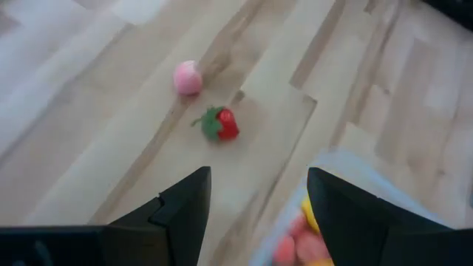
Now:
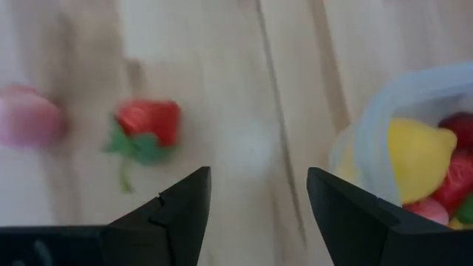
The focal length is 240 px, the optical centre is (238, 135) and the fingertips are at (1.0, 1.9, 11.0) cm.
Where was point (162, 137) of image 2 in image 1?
[225, 132]
